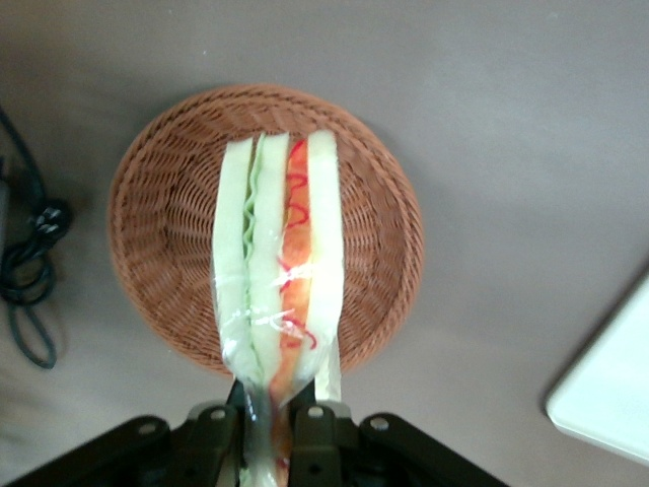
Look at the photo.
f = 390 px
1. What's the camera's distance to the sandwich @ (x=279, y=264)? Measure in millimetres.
Around 123 mm
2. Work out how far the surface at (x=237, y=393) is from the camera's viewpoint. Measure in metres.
Around 0.122 m
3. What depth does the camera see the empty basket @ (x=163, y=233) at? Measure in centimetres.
Around 40.2 cm
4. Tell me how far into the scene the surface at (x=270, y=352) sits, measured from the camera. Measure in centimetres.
Around 12.0 cm
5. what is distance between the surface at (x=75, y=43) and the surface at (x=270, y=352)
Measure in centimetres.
Around 38.6 cm
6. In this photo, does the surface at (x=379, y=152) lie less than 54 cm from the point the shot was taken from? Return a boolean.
True
